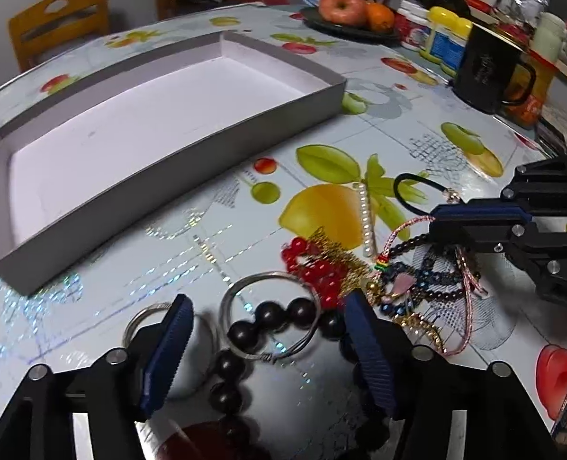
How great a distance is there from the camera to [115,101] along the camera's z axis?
0.812ft

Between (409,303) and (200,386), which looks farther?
(409,303)

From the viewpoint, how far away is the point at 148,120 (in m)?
0.226

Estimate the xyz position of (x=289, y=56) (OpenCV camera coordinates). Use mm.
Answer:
(7, -175, 258)

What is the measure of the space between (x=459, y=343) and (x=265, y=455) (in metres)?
0.116

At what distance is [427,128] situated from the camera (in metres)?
0.263

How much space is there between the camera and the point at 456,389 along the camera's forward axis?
0.063 m

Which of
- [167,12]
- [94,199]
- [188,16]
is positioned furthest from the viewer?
[167,12]

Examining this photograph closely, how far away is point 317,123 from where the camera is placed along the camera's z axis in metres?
0.238

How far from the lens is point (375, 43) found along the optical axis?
1.428 ft

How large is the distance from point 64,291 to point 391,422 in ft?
0.610

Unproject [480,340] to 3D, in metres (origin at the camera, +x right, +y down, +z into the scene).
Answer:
(0.115, 0.064, 0.133)

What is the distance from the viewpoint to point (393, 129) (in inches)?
9.85

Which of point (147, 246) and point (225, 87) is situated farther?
point (225, 87)

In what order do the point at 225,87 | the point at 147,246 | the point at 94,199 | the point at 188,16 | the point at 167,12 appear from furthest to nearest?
the point at 167,12 > the point at 188,16 > the point at 225,87 > the point at 147,246 > the point at 94,199

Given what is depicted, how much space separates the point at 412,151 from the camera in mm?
233

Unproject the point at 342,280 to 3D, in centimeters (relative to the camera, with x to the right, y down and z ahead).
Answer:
(3.0, 2.6, 14.4)

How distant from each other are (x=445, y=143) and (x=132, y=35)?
56.1 centimetres

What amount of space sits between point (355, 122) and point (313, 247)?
0.151 meters

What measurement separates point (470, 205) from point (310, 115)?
0.462 feet

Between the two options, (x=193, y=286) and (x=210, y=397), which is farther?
(x=193, y=286)

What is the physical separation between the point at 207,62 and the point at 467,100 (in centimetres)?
35.8

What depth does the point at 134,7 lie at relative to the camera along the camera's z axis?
2.825 feet
